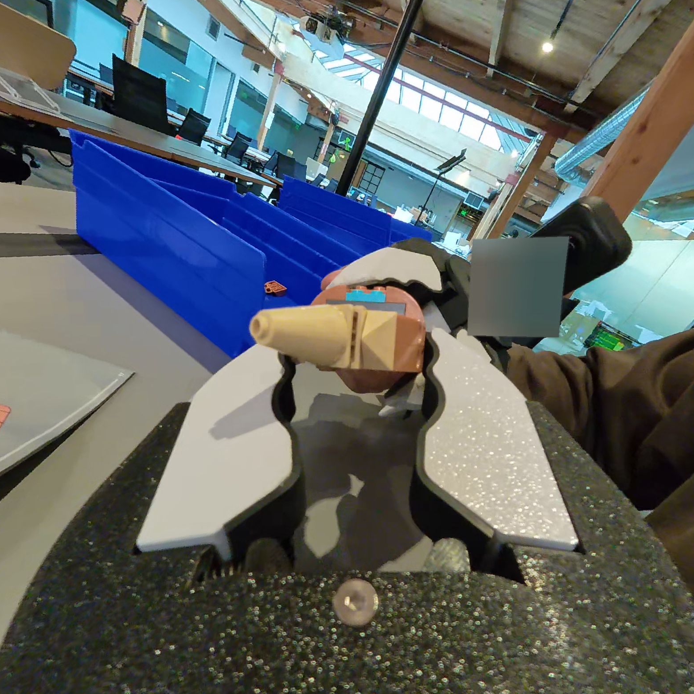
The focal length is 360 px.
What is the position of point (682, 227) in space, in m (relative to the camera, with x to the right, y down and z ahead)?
(3.582, -1.262, 3.722)

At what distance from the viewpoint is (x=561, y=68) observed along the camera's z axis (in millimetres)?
4357

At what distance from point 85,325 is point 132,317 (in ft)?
0.128

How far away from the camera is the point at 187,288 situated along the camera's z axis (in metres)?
0.328

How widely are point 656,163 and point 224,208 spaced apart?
168.3 centimetres

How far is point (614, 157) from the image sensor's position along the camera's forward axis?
1.391m

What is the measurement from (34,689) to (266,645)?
30 mm

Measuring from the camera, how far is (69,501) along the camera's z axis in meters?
0.163

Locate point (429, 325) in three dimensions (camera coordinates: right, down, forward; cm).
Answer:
(5.4, -1.3, 23.3)

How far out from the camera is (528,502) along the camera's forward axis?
0.213 ft

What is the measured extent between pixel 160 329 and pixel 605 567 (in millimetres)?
333

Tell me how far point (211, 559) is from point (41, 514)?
5.66 inches

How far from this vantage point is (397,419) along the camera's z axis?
0.345 metres

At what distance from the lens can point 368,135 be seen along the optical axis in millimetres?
1439

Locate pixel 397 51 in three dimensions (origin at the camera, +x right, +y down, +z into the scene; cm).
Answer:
(18.8, -106.8, 133.3)

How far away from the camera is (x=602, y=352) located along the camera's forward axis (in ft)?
1.254

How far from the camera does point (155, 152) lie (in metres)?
1.896

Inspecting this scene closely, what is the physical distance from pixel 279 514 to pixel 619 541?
2.41 inches
